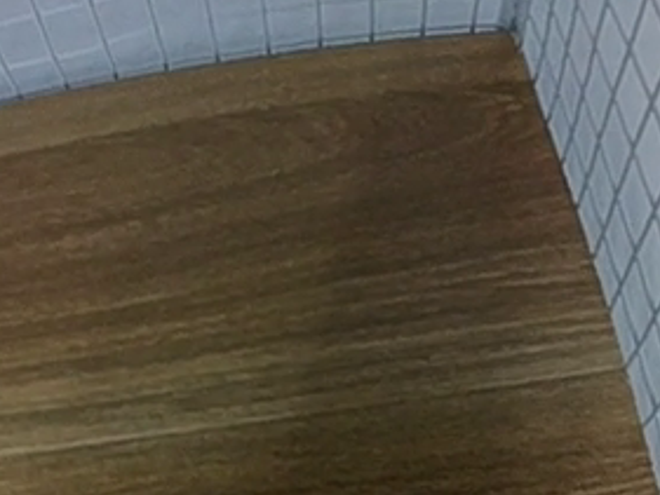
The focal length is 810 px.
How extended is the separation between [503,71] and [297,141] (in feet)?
0.177

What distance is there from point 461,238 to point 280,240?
3.7 cm

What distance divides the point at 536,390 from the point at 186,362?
6.8 cm

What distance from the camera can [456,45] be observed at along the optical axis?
19.7cm

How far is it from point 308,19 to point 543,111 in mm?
61

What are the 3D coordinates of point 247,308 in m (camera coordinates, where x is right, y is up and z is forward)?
(-0.016, -0.012, 0.160)

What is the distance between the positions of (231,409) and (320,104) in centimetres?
7.6

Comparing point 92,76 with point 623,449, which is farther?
point 92,76

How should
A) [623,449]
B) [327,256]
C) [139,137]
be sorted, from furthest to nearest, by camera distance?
[139,137] > [327,256] > [623,449]

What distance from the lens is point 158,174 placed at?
0.179 metres

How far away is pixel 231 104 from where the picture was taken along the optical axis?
0.622 feet

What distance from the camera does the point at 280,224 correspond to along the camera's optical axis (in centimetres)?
17.0

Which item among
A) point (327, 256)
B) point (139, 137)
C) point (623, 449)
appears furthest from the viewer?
point (139, 137)

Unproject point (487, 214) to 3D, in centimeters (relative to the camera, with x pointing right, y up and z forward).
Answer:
(3.3, 0.7, 16.9)

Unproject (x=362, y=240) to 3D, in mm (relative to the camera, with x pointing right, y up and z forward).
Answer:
(7, 1, 167)

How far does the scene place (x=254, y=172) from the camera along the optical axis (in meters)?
0.178

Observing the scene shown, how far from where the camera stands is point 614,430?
143 millimetres

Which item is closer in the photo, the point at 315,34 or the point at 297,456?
the point at 297,456

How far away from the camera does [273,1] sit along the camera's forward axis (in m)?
0.190

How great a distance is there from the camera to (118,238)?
6.72 inches

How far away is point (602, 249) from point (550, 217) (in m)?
0.014

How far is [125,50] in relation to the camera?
195 mm
